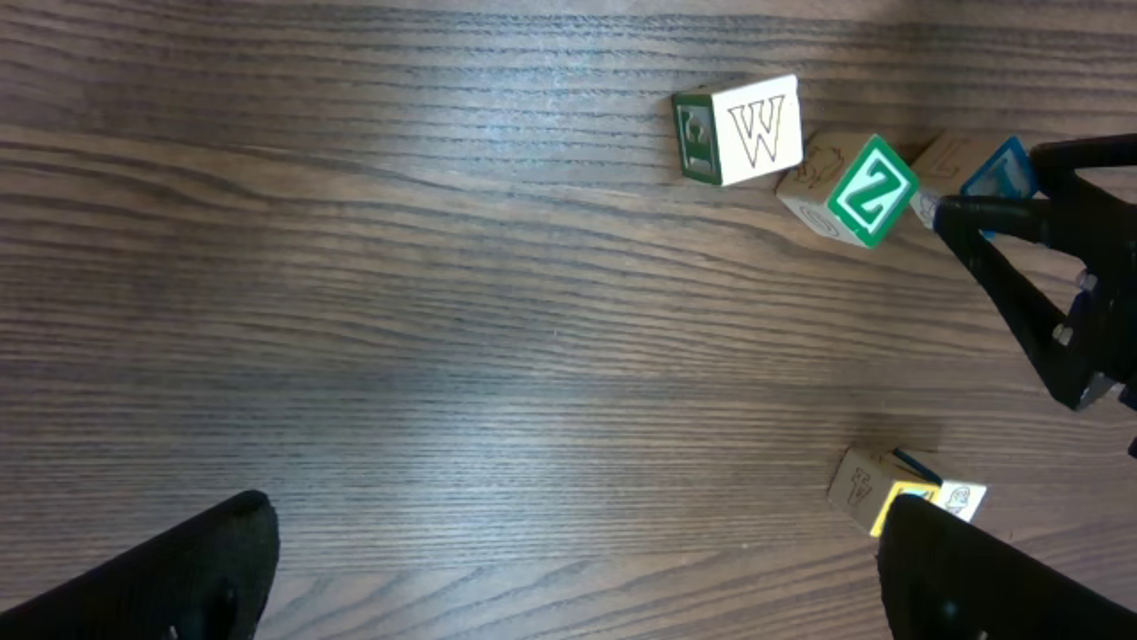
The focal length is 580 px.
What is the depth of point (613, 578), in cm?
27.1
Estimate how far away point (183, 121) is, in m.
0.168
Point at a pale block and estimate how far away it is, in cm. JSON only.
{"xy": [739, 121], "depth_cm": 18.2}
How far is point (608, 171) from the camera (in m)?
0.207
